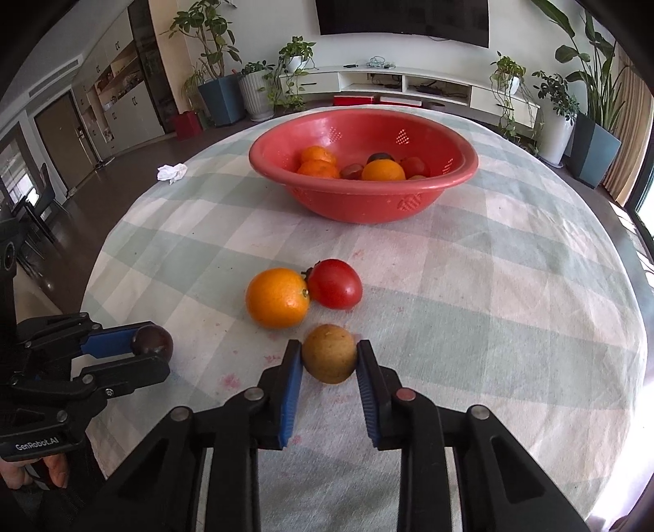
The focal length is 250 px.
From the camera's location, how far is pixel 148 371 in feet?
0.34

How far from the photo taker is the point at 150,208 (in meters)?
0.27

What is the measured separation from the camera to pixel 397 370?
129mm

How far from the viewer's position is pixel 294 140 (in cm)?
23.2

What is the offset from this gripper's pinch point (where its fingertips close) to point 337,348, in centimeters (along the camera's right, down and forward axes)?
(0.3, -0.8, -2.0)

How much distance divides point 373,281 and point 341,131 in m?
0.20

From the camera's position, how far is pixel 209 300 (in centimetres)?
17.1

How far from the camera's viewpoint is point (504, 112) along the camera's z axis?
109.0 cm

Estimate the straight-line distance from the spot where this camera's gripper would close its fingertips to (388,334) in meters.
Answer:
0.04

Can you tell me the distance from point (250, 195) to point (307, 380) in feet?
0.65

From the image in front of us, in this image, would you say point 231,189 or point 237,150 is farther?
point 237,150

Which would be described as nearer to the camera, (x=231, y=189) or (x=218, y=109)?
(x=231, y=189)

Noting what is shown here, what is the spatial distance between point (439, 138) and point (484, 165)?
105mm

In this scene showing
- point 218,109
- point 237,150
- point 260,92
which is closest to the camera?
point 237,150

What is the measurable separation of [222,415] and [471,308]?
15.1cm

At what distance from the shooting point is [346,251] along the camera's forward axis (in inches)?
7.23

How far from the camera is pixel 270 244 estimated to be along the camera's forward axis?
197 mm

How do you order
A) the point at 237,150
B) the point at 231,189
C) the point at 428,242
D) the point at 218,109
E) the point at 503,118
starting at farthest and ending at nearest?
the point at 218,109, the point at 503,118, the point at 237,150, the point at 231,189, the point at 428,242

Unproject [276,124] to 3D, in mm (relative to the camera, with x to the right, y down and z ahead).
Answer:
(-96, -296, 390)

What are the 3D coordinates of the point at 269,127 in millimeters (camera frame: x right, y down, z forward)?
(-103, -280, 378)

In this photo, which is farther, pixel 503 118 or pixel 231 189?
pixel 503 118

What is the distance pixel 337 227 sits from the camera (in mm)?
200

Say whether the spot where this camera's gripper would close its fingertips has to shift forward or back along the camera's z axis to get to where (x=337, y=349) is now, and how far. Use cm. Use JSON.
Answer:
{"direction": "back", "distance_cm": 2.0}

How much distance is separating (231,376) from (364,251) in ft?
0.41

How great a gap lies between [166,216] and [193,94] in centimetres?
291.0

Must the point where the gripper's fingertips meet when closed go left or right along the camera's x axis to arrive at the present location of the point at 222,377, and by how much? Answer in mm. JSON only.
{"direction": "left", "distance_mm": 65}

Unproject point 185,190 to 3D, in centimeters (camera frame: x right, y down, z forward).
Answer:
(-18.8, -12.3, 27.7)
